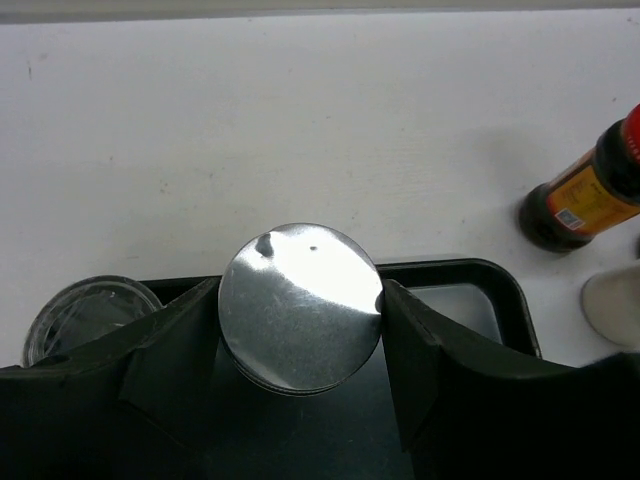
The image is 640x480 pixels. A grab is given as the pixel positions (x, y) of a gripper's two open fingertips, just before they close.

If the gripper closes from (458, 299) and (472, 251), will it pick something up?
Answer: Yes

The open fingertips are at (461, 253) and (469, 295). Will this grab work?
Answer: Yes

